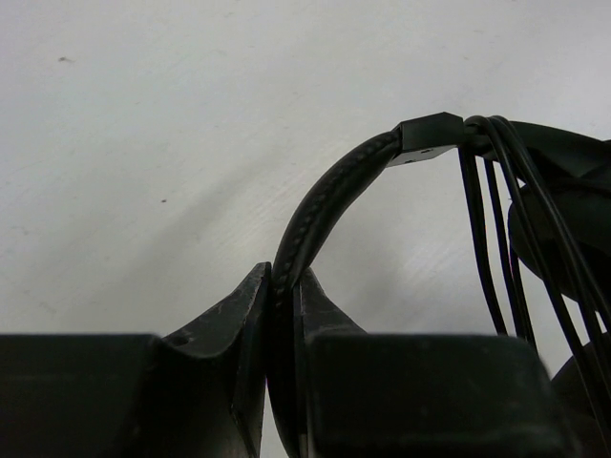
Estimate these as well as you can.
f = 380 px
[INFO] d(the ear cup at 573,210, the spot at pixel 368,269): 18.3 cm
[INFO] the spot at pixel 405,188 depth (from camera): 32.0 cm
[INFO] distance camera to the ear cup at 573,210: 13.5 cm
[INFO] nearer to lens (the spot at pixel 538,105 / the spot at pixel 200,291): the spot at pixel 200,291
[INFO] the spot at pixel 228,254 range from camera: 29.6 cm
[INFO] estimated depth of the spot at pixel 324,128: 31.8 cm
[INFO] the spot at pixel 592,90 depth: 35.4 cm
